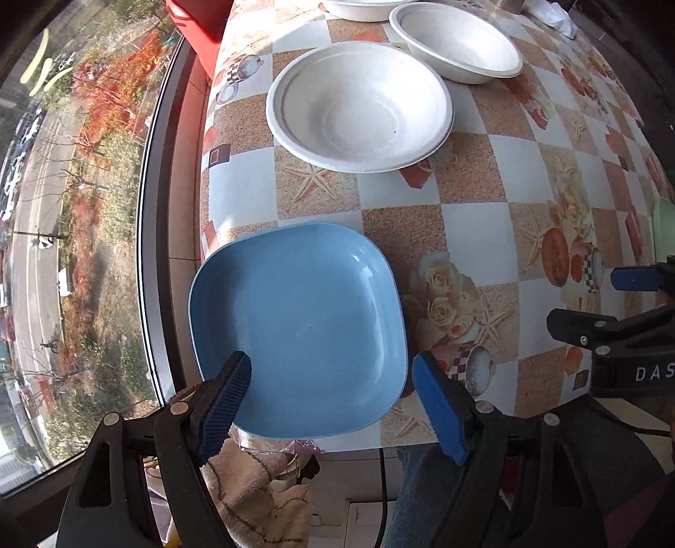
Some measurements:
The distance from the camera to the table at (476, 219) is 169mm.
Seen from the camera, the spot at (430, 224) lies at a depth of 173mm.
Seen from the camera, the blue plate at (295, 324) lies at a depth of 176mm.
